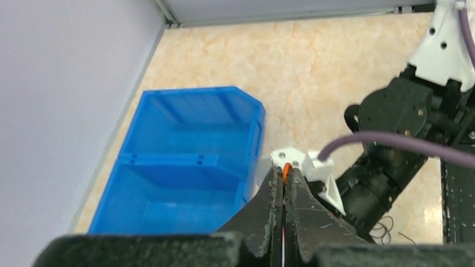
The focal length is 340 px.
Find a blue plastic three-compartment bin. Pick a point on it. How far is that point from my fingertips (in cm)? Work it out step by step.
Where the fingertips would meet: pixel (285, 176), depth: about 14.9 cm
Blue plastic three-compartment bin: pixel (180, 181), depth: about 64.9 cm
Ahead = object depth - fingertip depth = 64.9 - 14.9 = 50.0 cm
Right of the fingertips: about -19.9 cm
Down from the fingertips: about 7.5 cm
Straight-line distance = sqrt(ahead^2 + right^2 + down^2) = sqrt(50.0^2 + (-19.9)^2 + 7.5^2) = 54.3 cm
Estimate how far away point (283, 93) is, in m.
0.74
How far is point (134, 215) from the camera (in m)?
0.64
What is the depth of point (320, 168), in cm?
27.5
